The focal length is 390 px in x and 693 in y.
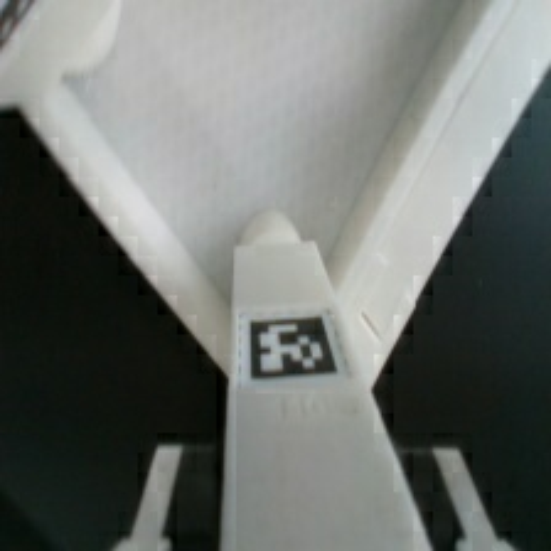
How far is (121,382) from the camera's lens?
187 mm

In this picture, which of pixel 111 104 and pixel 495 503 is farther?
pixel 495 503

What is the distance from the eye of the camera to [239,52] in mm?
167

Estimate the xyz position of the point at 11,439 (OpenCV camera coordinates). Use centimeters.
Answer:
(-13.0, 4.6, 18.8)

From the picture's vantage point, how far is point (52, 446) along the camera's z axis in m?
0.190

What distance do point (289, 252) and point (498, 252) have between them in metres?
0.121

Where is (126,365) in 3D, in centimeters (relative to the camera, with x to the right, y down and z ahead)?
(-7.3, 2.5, 18.6)

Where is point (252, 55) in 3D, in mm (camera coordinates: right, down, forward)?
(-12, -52, 167)

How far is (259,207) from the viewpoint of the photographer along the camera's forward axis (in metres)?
0.178

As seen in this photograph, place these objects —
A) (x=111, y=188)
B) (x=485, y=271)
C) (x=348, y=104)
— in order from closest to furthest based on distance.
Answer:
1. (x=111, y=188)
2. (x=348, y=104)
3. (x=485, y=271)

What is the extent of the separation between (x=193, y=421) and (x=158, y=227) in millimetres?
59

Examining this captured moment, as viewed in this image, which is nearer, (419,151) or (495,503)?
(419,151)

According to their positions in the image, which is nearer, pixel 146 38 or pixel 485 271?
pixel 146 38

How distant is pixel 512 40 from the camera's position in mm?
149

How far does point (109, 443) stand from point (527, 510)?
0.225 m

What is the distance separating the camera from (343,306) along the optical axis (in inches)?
6.28

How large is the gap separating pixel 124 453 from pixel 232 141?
10.2 centimetres

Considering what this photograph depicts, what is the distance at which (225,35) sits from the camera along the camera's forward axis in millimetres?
165

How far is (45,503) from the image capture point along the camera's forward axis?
194mm

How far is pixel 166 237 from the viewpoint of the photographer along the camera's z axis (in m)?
0.171

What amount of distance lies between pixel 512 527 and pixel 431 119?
15.0 centimetres

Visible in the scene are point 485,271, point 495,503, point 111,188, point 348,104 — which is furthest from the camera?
point 495,503
